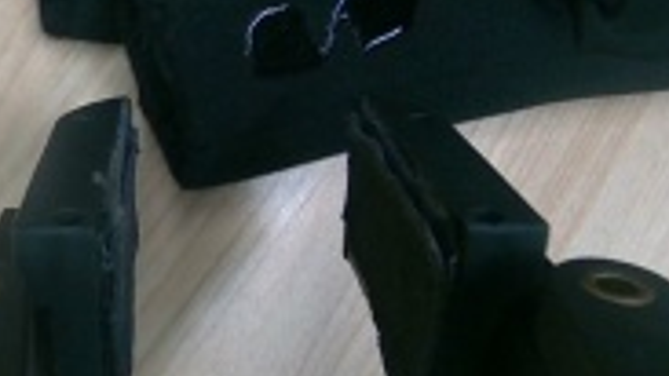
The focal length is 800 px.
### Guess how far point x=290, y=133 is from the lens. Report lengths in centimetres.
10.3 cm.

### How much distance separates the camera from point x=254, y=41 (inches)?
3.8 in.

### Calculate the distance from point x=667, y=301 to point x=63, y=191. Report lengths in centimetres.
5.7 cm.

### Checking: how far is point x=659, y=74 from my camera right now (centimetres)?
13.8 cm.

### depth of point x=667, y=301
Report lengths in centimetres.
7.7 cm.

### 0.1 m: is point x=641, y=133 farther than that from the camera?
Yep.

